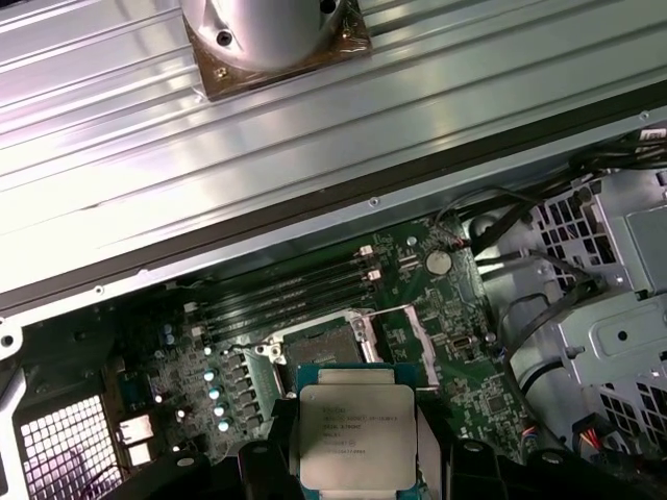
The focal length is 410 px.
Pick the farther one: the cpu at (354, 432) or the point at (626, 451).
The more distant is the point at (626, 451).
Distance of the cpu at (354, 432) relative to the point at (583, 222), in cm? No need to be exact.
It's about 23 cm.
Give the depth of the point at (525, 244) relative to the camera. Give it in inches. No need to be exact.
It's 14 in away.
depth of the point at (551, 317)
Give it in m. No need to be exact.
0.27 m, roughly.
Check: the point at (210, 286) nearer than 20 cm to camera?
No.
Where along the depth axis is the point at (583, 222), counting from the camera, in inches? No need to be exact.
About 11 in from the camera.
